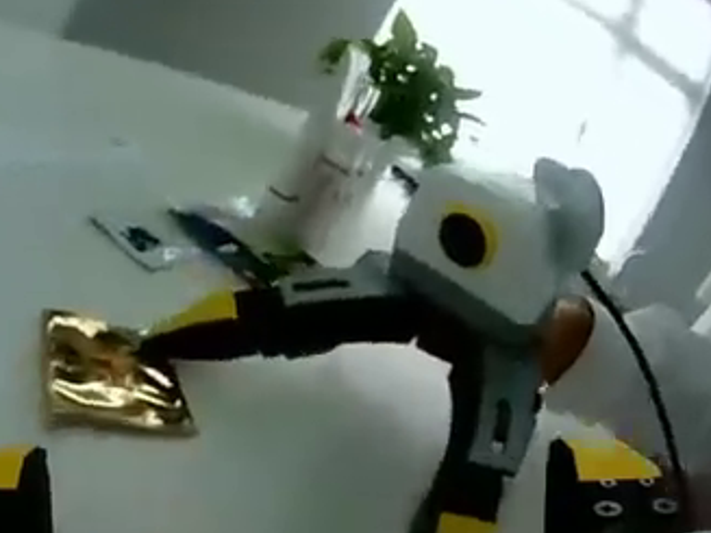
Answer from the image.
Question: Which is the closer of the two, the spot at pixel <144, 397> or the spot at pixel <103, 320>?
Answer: The spot at pixel <144, 397> is the nearer one.

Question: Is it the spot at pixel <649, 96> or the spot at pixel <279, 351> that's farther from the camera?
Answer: Farther: the spot at pixel <649, 96>

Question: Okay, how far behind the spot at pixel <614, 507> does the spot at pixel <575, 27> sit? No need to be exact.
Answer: The spot at pixel <575, 27> sits 201 cm further back.

